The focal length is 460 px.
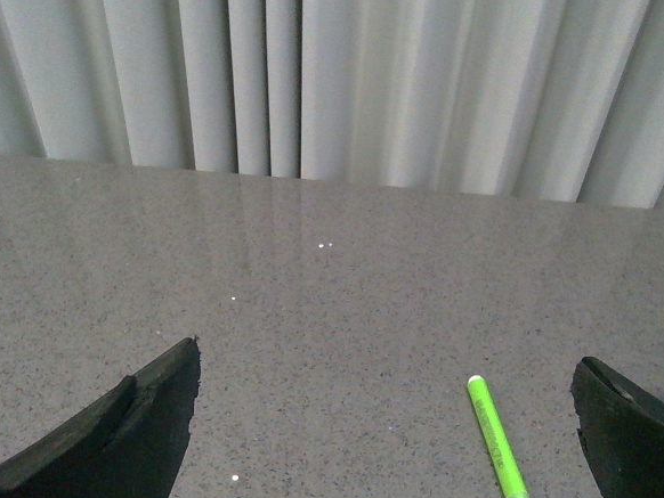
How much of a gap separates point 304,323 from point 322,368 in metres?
0.060

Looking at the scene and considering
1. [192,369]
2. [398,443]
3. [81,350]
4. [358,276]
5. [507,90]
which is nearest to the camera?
[192,369]

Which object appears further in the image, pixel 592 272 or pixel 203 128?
pixel 203 128

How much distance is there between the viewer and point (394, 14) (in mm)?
602

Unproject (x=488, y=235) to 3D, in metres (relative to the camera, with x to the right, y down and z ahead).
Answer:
(0.202, -0.017, 0.582)

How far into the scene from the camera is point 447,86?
2.120ft

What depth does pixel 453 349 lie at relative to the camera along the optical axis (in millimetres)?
405

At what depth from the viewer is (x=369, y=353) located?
15.70 inches

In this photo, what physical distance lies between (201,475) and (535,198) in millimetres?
629

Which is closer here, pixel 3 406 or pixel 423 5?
pixel 3 406

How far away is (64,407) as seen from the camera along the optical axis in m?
0.346

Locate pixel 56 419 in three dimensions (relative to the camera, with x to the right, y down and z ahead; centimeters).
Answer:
(-20.4, 12.7, 33.6)

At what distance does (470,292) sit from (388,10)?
1.262 ft

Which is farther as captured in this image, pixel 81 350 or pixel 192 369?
pixel 81 350

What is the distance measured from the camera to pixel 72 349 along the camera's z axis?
1.306 ft

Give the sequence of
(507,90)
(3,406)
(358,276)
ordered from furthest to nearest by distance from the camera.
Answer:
(507,90) > (358,276) > (3,406)

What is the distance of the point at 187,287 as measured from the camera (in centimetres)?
47.5

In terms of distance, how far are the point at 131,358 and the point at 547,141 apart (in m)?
0.634

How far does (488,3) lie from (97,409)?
67.0 centimetres

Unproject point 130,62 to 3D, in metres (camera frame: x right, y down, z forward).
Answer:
(-0.283, -0.263, 0.650)

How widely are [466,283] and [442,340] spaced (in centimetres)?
9.9

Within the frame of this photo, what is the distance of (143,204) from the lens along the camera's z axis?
24.84 inches

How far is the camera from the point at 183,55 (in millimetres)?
668
